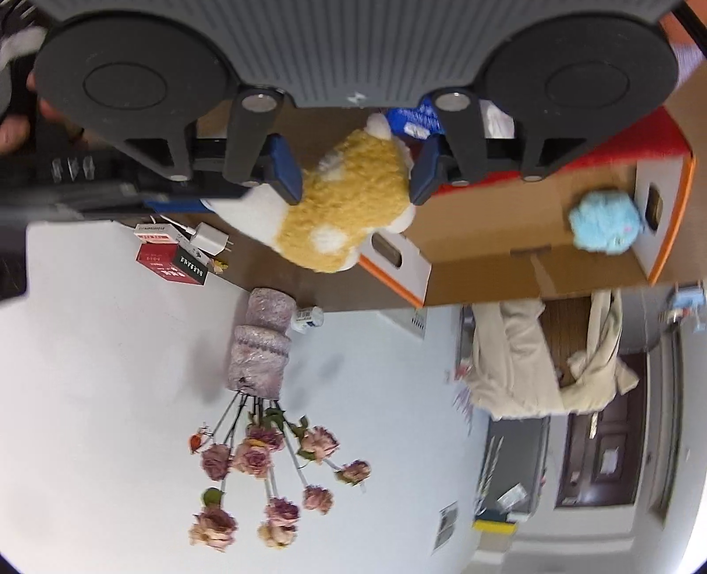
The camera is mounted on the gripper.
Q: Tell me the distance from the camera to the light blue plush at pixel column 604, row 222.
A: 25.5 cm
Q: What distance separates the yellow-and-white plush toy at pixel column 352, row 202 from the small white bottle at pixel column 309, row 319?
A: 62.3 cm
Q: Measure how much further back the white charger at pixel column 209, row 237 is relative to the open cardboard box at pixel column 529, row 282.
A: 9.0 cm
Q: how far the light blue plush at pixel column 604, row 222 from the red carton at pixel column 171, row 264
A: 59.9 cm
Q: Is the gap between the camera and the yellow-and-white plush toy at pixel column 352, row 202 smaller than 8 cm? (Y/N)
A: N
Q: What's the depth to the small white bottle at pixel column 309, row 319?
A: 74.8 cm
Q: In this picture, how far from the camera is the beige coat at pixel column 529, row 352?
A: 89.8 cm
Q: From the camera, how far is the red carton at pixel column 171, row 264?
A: 48.8 cm
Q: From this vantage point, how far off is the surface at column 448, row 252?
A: 43.7 cm
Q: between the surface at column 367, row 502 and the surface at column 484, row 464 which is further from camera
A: the surface at column 484, row 464
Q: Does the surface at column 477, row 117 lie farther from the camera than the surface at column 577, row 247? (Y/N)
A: N
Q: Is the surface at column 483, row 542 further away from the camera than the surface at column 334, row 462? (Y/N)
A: Y
